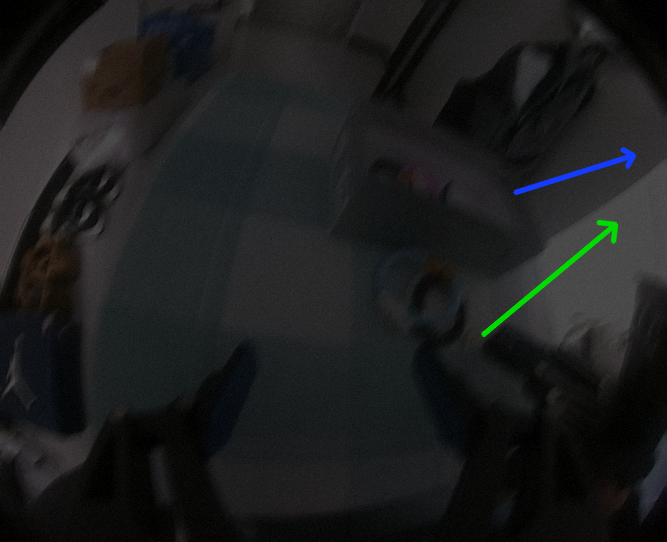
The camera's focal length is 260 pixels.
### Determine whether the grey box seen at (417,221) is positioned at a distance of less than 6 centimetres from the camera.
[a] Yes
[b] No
b

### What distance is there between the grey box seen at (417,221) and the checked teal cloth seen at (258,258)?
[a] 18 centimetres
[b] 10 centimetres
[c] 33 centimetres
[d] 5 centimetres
b

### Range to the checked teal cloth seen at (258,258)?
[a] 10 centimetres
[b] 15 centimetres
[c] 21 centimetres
b

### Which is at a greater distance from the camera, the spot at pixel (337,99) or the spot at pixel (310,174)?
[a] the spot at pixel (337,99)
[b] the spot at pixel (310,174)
a

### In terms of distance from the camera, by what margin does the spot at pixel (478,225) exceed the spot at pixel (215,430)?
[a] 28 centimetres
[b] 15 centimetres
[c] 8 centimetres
c

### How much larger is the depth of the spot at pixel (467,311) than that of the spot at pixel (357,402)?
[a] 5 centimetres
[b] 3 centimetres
a

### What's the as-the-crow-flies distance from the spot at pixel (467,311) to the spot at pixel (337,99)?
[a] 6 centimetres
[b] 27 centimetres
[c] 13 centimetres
b

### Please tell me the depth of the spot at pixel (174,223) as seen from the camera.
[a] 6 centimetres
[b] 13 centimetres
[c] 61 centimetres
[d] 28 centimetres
b

